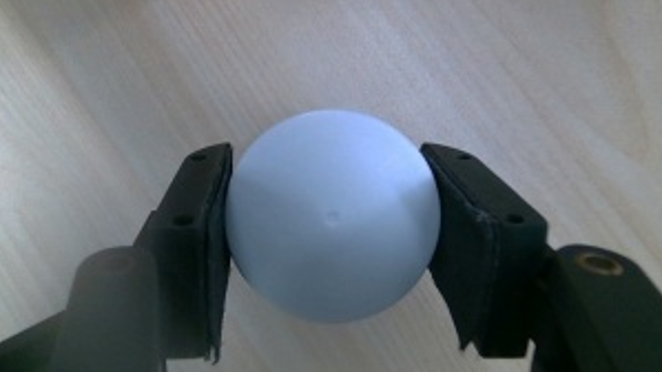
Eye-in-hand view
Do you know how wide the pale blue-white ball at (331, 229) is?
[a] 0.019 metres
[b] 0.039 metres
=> [b] 0.039 metres
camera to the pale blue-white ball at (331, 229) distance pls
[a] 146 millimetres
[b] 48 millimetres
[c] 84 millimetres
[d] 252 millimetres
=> [c] 84 millimetres
